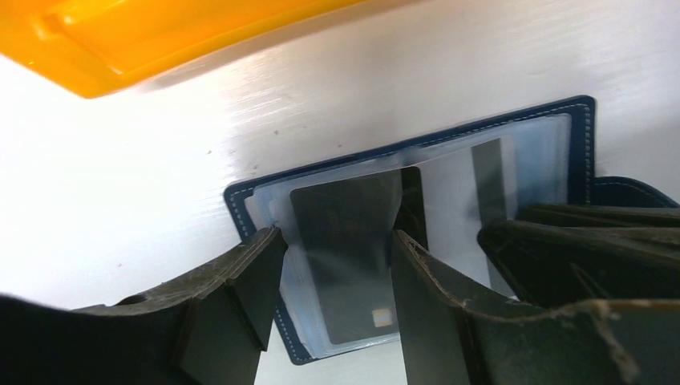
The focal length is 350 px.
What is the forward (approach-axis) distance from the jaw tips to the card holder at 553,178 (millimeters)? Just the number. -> 26
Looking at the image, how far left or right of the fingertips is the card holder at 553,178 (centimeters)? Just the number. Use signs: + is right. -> +10.0
